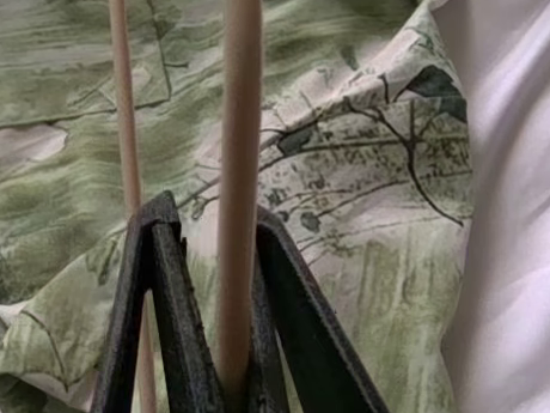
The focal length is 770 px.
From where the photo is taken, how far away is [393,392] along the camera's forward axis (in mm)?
283

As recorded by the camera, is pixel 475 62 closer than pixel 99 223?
No

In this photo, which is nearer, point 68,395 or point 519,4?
point 68,395

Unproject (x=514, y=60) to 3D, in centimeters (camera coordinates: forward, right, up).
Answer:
(37.3, 10.5, 6.5)

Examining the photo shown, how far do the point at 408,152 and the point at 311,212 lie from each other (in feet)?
0.154

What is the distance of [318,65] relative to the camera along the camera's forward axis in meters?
0.344

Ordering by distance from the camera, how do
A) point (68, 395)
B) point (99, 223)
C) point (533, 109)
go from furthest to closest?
point (533, 109) > point (99, 223) > point (68, 395)

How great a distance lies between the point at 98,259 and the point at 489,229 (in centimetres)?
16.0

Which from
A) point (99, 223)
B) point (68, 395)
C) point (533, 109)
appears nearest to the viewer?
point (68, 395)

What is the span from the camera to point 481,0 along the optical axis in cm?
38.9

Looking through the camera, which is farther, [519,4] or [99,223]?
[519,4]

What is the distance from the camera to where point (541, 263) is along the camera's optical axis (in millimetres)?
326

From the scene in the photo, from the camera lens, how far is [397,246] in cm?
30.5

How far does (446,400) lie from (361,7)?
0.584 ft

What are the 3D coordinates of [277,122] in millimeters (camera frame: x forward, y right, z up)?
(325, 0, 34)

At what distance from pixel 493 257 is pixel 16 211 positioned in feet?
0.648

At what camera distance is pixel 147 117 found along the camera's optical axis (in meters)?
0.342

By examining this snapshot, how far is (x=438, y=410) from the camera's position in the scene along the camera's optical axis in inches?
10.89

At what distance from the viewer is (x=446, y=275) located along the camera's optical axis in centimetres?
30.0

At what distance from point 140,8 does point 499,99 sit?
6.67 inches

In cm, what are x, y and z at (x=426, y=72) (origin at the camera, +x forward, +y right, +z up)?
(32.3, 5.8, 5.3)

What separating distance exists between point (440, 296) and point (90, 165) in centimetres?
15.1

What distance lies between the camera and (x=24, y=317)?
0.874 feet
